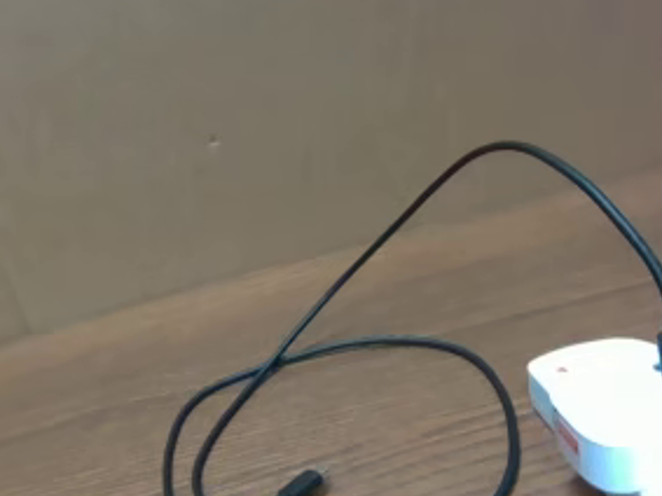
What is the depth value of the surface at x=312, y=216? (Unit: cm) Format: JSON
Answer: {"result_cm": 63.0}
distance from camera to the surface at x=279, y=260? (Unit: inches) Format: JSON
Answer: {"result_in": 25.1}
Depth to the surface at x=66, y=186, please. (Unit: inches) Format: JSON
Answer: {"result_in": 23.0}
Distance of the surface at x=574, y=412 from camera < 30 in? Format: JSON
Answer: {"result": true}
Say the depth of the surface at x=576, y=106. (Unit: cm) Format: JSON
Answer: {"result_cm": 63.9}
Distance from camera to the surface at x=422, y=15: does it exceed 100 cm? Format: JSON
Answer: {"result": false}
